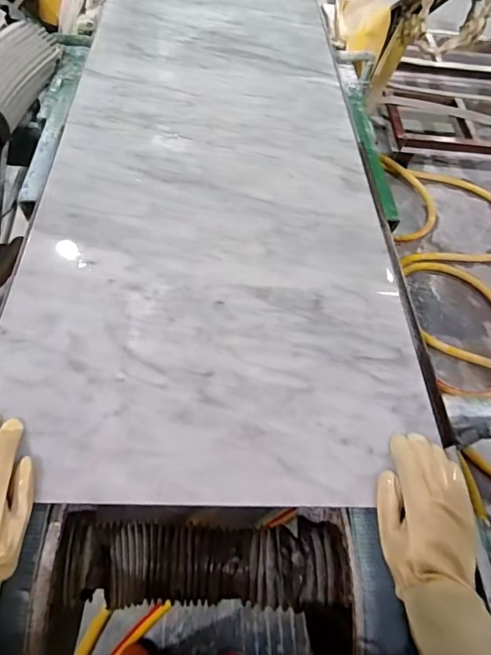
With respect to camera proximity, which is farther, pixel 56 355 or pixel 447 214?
pixel 447 214

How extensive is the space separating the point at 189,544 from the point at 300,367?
274 millimetres

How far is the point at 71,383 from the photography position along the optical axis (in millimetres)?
602

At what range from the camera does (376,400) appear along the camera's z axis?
2.136 feet

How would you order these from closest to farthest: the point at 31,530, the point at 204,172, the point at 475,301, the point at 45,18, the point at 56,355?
the point at 31,530
the point at 56,355
the point at 204,172
the point at 45,18
the point at 475,301

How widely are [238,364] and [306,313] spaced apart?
133 mm

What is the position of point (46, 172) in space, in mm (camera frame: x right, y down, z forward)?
(-374, -294, 782)

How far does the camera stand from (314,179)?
0.83 meters

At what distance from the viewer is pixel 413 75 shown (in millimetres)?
2221

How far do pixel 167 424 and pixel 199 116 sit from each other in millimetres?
628

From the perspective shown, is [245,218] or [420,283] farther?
[420,283]

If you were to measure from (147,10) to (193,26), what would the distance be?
125mm

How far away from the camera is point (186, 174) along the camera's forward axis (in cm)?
80.6

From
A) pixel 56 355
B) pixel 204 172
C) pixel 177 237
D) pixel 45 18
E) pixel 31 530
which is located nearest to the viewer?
pixel 31 530

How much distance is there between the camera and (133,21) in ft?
3.20

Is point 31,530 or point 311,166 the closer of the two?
point 31,530

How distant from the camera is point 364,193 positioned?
82.8cm

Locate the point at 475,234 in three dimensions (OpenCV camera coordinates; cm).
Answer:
(92.8, -39.6, 184.6)

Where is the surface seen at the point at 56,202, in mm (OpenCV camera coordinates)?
(-322, -216, 718)

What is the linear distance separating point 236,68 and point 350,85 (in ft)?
1.04

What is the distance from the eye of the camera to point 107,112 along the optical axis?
33.02 inches

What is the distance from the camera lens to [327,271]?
0.73m

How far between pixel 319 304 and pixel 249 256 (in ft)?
0.45
